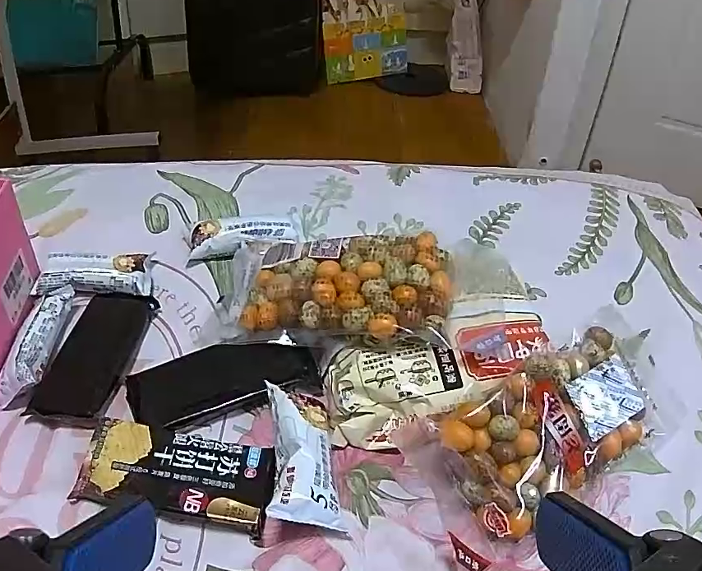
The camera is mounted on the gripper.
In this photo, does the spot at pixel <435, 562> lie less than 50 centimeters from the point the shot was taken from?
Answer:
Yes.
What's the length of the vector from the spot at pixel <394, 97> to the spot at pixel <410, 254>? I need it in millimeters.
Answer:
Straight line: 1461 millimeters.
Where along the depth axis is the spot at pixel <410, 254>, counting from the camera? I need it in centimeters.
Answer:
I'd say 41.4 centimeters.
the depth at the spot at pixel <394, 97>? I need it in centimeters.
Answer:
176.8 centimeters.
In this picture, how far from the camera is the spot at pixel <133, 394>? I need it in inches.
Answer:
Roughly 15.3 inches from the viewpoint.
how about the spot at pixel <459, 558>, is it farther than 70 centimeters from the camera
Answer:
No.
